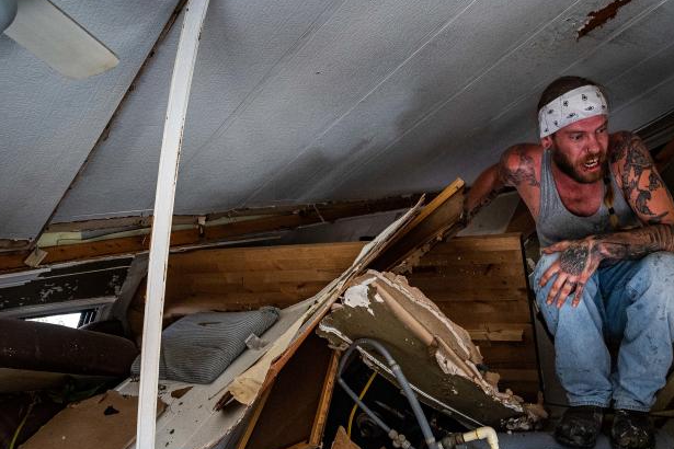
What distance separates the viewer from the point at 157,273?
193cm

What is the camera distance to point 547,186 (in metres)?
2.69

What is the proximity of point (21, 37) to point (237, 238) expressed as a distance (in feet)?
6.52

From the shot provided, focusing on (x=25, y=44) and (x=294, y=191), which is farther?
(x=294, y=191)

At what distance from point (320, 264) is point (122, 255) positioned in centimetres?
89

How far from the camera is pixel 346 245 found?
289 cm

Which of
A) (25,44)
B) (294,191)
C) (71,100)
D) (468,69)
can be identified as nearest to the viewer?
(25,44)

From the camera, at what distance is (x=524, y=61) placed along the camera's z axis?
2.69 metres

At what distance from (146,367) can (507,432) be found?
1.20 m

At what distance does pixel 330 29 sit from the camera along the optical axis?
2.12 metres

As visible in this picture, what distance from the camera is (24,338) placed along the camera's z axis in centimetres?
260

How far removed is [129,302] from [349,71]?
1.79 metres

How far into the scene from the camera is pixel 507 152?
2.80 meters

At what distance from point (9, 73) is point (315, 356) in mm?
1311

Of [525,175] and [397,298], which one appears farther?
[525,175]

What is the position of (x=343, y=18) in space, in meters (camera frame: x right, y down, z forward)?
(0.02, -0.55, 2.09)

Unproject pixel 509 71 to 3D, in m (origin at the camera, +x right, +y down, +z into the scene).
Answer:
(0.61, -0.54, 2.74)

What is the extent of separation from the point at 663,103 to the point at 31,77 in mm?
2688

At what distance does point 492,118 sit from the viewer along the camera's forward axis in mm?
3151

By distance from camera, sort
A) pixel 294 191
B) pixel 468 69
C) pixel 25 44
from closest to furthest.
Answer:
pixel 25 44 < pixel 468 69 < pixel 294 191

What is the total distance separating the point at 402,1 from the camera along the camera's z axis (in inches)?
82.7

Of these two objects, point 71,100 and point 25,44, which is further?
point 71,100

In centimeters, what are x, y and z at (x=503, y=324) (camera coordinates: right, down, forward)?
(65, 39, 294)
